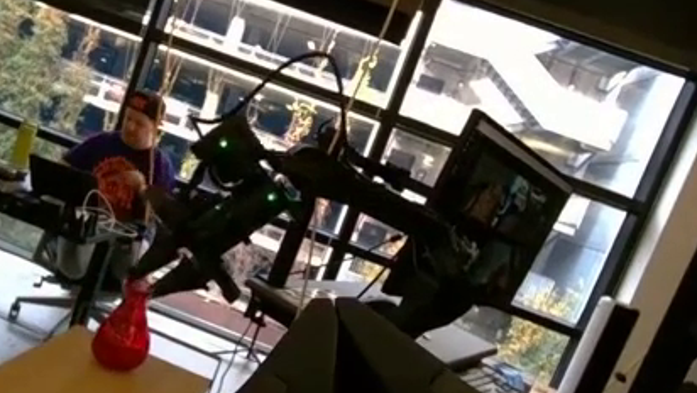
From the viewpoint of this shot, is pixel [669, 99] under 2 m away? Nope
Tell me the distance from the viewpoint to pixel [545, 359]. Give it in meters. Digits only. 3.610
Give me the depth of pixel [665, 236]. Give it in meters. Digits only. 3.198
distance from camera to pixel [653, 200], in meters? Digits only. 3.491
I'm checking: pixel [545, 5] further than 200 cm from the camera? Yep
